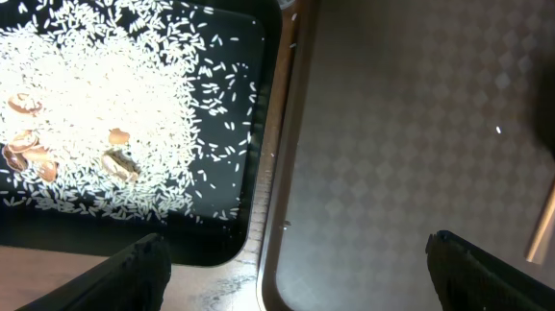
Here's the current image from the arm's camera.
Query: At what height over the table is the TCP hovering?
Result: 0.149 m
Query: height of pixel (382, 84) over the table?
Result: 0.000 m
